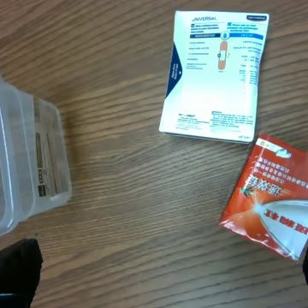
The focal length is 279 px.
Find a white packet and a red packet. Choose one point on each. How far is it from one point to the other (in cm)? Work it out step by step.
White packet: pixel (218, 75), depth ≈ 23.5 cm
Red packet: pixel (282, 197), depth ≈ 22.9 cm
Offset across the image ≈ 11.4 cm
Depth offset = 23.5 − 22.9 = 0.6 cm
Distance = √(offset across the image² + depth offset²) = √(11.4² + 0.6²) = 11.4 cm
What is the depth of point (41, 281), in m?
0.309
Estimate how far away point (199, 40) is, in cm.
24.1
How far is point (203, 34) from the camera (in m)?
0.240
